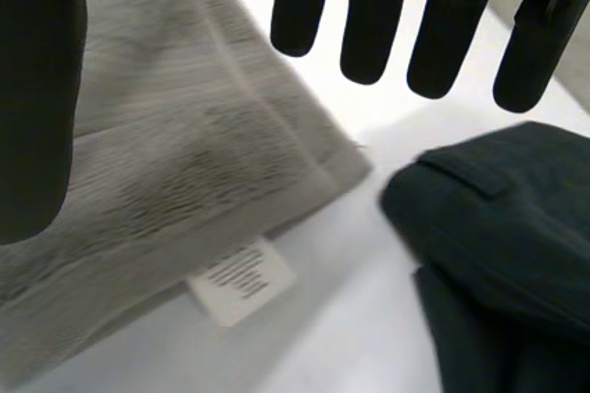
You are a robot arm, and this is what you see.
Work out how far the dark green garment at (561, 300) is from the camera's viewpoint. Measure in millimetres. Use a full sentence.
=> The distance from the camera to the dark green garment at (561, 300) is 220mm.
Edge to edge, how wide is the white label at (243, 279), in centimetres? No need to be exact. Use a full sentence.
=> The true width of the white label at (243, 279) is 3cm.
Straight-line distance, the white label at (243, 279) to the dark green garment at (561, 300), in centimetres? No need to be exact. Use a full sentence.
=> The estimated distance from the dark green garment at (561, 300) to the white label at (243, 279) is 13cm.
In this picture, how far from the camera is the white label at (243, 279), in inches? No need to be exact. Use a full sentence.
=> The distance between the lens and the white label at (243, 279) is 9in.
